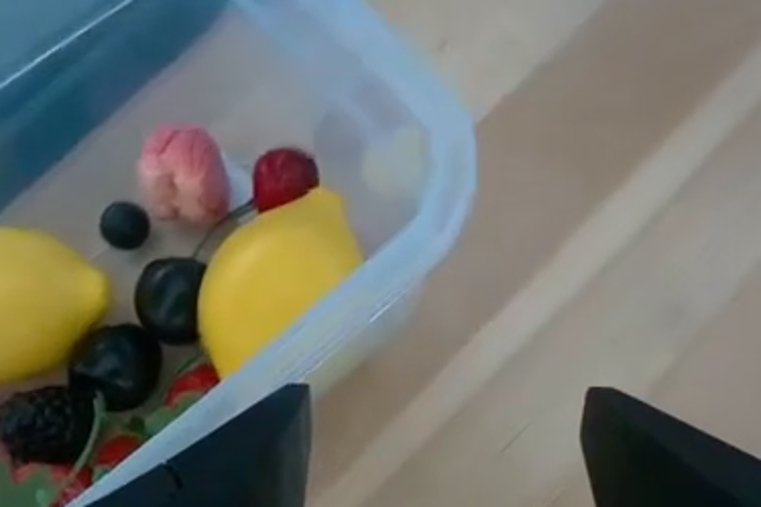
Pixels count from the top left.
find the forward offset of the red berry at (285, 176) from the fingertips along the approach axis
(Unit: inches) 4 inches
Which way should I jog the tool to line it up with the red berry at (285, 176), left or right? left
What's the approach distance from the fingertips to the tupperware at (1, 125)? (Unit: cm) 15 centimetres
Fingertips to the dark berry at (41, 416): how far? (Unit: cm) 12 centimetres
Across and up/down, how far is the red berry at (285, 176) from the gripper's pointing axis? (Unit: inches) left by 1 inch, then up by 1 inch
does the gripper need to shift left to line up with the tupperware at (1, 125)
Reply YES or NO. YES
